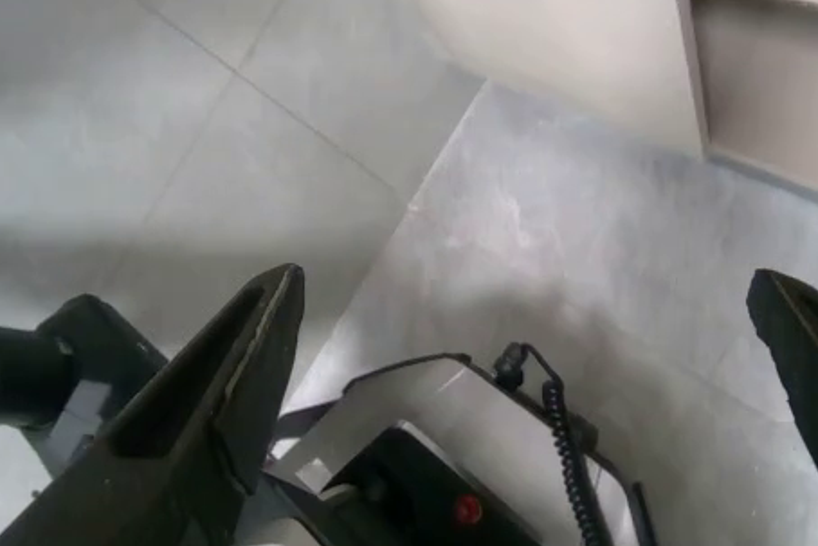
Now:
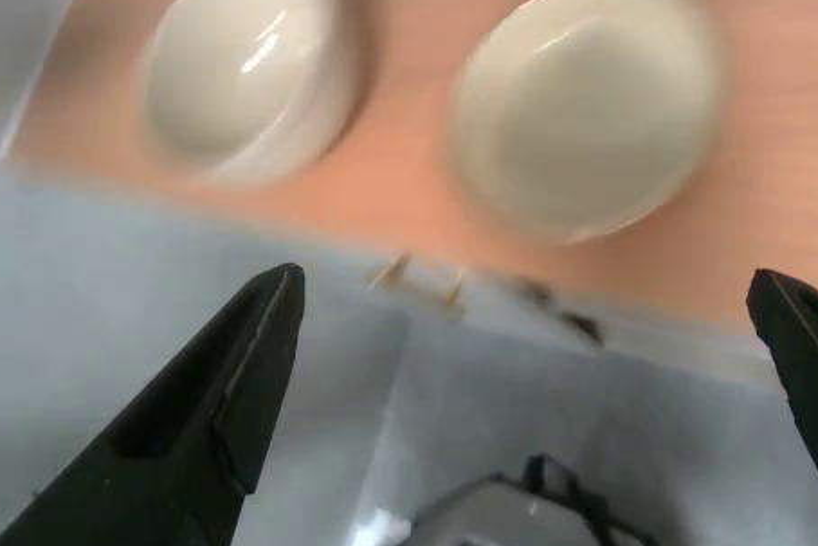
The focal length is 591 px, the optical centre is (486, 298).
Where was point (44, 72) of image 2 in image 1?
out of view
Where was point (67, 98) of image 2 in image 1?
out of view
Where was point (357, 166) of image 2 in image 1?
out of view
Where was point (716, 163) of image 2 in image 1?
out of view
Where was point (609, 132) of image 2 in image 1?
out of view
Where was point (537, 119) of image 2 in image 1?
out of view
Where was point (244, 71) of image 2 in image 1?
out of view
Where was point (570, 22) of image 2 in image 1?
out of view
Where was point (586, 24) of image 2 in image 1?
out of view
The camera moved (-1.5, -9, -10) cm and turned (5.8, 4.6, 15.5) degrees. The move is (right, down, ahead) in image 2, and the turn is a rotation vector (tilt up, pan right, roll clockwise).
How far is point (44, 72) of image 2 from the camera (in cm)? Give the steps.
Match in image 1: out of view, so can't triangulate
Depth: about 58.1 cm
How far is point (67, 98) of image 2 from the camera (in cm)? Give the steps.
Match in image 1: out of view, so can't triangulate
Depth: about 55.9 cm
